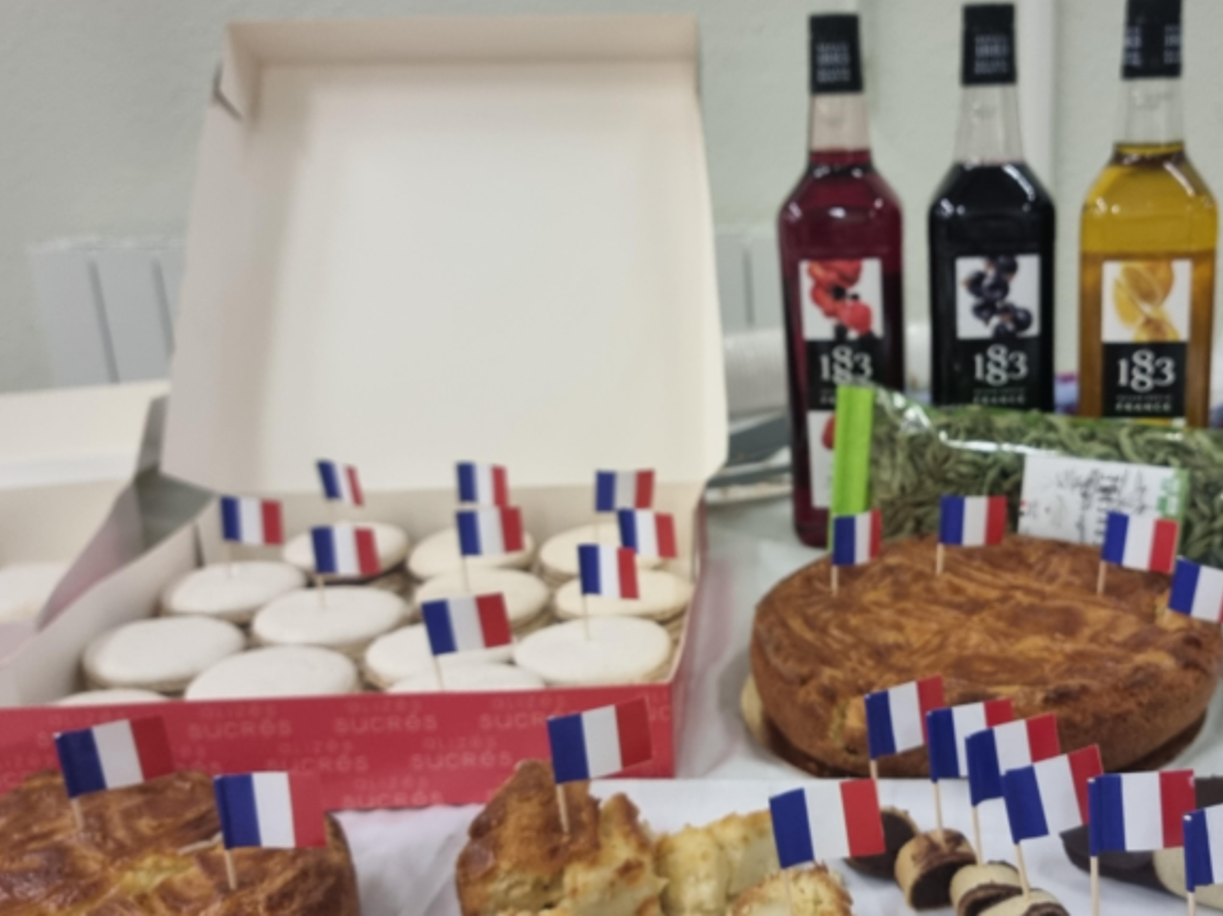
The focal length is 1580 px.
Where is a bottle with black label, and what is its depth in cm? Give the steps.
Position in the image: (837, 270)
Endpoints: (820, 543), (850, 13)
Apparent size = sqrt((850 - 820)^2 + (543 - 13)^2) = 531 px
Real size: about 29.0 cm
Distance = focal length * real size / apparent size = 1580 * 29.0 / 531 = 86.3 cm
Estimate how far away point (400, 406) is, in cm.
101.2
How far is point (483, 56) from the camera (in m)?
1.031
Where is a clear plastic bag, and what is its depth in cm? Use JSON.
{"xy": [1006, 443], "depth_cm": 85.1}
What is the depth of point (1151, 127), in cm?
82.2
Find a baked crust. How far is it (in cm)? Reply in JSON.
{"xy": [980, 648], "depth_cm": 72.3}
